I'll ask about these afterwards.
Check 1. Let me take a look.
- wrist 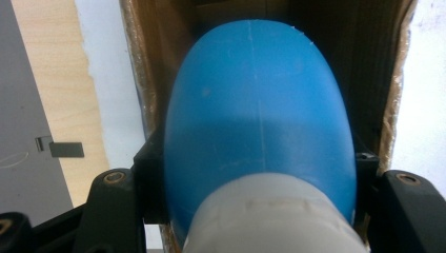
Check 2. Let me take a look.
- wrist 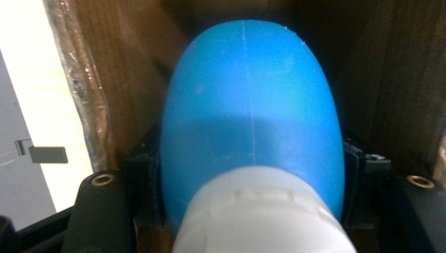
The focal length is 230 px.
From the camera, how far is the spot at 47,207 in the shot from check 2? 31.3 centimeters.
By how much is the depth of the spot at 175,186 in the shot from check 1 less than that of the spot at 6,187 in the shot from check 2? 24.5 centimeters.
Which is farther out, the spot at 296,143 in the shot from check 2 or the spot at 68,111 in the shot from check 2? The spot at 68,111 in the shot from check 2.
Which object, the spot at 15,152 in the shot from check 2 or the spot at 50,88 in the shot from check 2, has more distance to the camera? The spot at 15,152 in the shot from check 2.
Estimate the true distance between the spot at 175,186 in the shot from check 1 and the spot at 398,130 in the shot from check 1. 27.4 centimeters.
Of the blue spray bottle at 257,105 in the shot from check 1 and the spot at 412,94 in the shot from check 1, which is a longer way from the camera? The spot at 412,94 in the shot from check 1.
